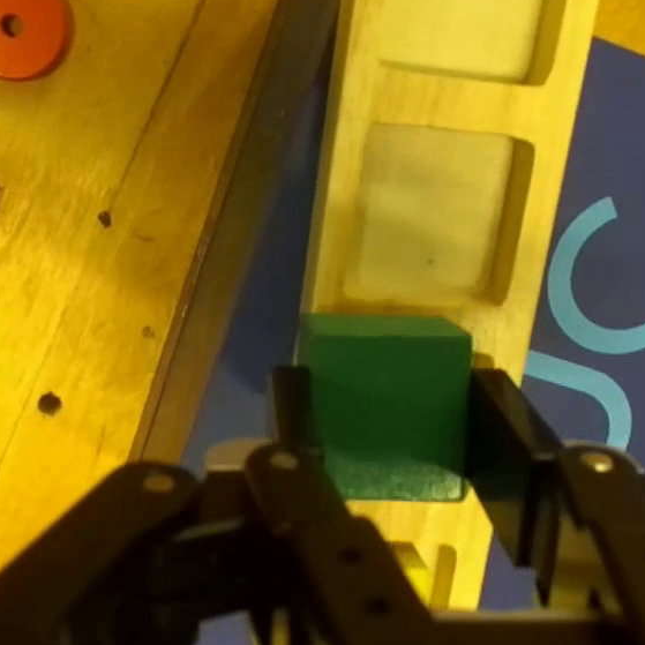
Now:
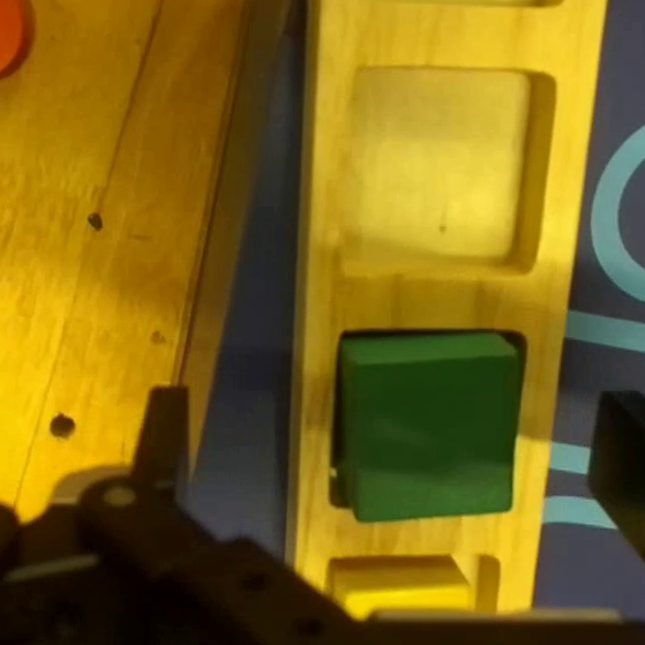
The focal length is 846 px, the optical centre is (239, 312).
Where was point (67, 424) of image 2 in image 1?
[54, 402]
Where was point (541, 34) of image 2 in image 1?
[526, 107]
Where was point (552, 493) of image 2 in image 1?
hidden
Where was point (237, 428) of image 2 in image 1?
[227, 417]
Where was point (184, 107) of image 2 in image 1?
[198, 126]
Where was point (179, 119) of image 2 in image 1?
[193, 136]
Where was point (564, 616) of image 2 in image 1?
on the gripper
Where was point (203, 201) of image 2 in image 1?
[205, 212]
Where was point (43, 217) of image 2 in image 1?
[57, 209]
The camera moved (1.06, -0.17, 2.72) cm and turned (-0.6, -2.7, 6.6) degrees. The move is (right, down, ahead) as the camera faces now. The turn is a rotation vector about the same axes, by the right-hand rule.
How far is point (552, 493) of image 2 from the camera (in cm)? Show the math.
Same point in image 1: hidden, so can't triangulate
Depth ≈ 19.8 cm
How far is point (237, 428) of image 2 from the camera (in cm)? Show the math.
Same point in image 1: (227, 417)
Lens distortion: small
With the camera's turn undone = (227, 417) rotated by (0.6, 2.7, -6.6) degrees = (278, 407)
Disparity in x = 278 - 237 = 41 px
Pixels from centre = 278 - 239 = 39 px
Depth = (focal length · move right - pixels from centre · move ahead) / disparity = (846 · 1.06 - 39 · 2.72) / 41 = (896.76 - 106.08) / 41 = 790.68 / 41 = 19.3 cm
